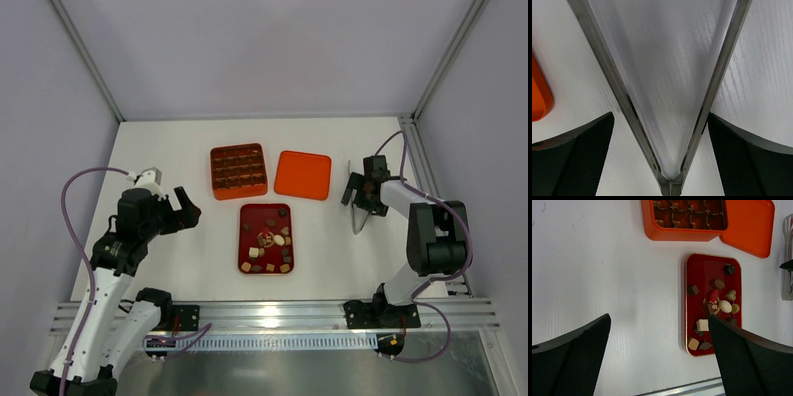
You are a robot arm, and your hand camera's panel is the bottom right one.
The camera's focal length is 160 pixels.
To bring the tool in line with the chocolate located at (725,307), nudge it right.
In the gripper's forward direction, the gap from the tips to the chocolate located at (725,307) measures 16.0 centimeters.
